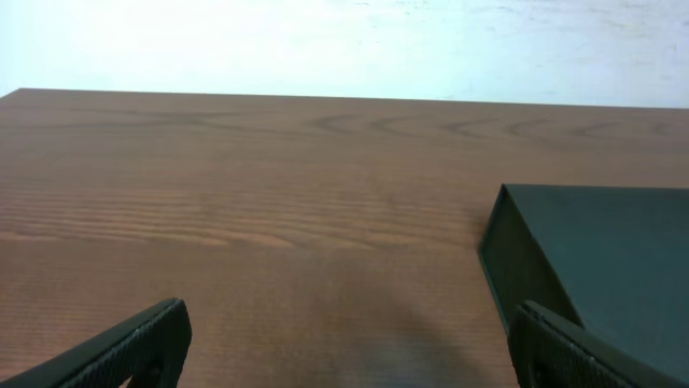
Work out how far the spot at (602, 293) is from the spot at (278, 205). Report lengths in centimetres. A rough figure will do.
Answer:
Roughly 29 cm
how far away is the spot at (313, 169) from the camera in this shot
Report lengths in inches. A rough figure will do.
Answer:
Roughly 17 in
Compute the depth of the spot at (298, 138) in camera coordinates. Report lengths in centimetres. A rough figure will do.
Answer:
Roughly 49 cm
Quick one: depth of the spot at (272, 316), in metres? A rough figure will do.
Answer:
Roughly 0.27 m
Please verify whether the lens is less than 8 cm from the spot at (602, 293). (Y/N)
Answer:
N
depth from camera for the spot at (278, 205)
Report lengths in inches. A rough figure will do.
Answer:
Roughly 15 in
